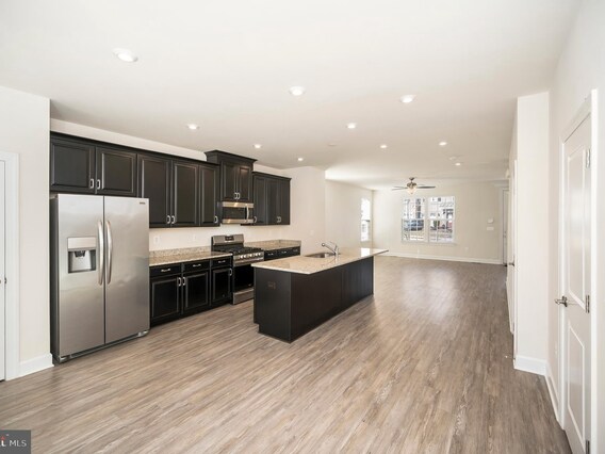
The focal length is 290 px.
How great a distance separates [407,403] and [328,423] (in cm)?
72

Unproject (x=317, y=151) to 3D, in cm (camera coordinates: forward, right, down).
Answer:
(534, 28, -138)

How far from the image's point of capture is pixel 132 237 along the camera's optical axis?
11.7 feet

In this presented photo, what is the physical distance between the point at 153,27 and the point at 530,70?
2.91 metres

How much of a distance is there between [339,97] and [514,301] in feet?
9.12

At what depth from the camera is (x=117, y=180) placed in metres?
3.82

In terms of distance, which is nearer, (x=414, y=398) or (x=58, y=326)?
(x=414, y=398)

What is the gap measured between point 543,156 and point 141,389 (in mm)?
4344

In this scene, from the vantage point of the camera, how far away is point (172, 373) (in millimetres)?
2836

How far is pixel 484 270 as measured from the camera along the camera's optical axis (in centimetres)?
860

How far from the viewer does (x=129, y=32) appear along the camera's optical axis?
75.4 inches

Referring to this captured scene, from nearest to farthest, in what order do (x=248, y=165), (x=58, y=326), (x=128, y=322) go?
(x=58, y=326), (x=128, y=322), (x=248, y=165)

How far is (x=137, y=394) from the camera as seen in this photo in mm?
2492

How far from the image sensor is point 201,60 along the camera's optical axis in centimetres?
227

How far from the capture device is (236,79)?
8.47 ft

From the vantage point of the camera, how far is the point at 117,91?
9.14 ft

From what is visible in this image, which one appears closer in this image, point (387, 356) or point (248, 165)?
point (387, 356)

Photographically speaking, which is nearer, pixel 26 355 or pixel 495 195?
pixel 26 355

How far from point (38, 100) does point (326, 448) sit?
4.04 meters

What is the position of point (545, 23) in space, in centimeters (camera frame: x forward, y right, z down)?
(186, 153, -128)

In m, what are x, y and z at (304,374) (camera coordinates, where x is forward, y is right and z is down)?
(2.83, 0.01, 1.44)

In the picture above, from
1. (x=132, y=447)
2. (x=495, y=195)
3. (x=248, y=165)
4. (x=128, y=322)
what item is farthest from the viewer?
(x=495, y=195)

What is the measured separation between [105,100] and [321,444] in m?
3.68
